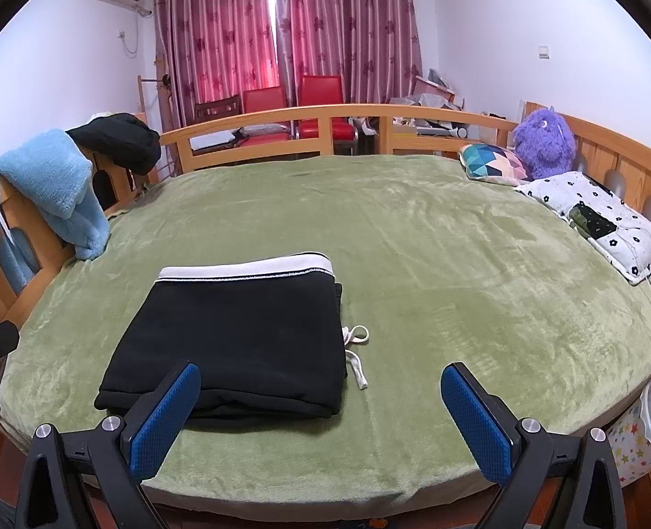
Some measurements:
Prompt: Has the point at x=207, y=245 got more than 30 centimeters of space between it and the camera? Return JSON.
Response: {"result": true}

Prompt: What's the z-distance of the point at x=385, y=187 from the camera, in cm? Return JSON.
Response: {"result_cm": 89.5}

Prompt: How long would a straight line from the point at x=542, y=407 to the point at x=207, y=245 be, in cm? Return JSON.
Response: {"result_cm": 72.9}

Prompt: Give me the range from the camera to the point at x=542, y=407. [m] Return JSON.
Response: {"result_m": 0.251}

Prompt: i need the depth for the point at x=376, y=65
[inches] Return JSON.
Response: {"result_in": 82.2}

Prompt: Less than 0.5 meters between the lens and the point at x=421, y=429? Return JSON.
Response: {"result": true}

